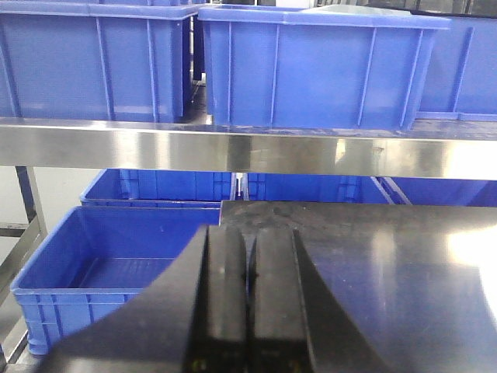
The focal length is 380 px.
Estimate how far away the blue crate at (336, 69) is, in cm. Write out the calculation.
Actual size ~ 32.1 cm
Endpoints: (206, 64), (424, 74)
Apparent size = sqrt((424 - 206)**2 + (74 - 64)**2) = 218 px
Depth = focal length * actual size / apparent size = 380 * 32.1 / 218 = 56.0 cm
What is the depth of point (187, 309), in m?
0.073
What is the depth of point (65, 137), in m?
0.523
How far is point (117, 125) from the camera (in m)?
0.539
